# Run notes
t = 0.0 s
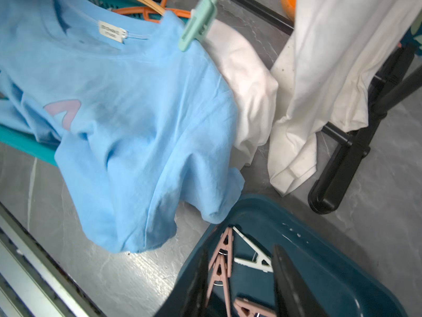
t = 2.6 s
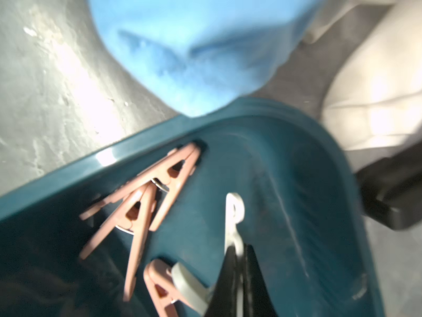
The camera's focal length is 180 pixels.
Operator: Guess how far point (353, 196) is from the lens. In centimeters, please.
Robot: 7.2
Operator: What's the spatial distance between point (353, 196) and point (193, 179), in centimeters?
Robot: 9.3
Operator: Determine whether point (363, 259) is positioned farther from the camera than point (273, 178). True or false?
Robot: False.
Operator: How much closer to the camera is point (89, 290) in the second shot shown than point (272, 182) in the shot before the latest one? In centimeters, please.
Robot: 14.5
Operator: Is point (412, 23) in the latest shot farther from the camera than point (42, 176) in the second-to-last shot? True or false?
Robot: False.
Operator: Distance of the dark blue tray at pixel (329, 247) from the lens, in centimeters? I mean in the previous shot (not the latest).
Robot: 19.7
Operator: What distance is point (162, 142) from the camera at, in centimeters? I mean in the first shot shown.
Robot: 17.4
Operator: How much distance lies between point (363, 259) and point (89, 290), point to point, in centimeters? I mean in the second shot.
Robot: 16.7
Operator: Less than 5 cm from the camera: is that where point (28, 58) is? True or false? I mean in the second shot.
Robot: False.
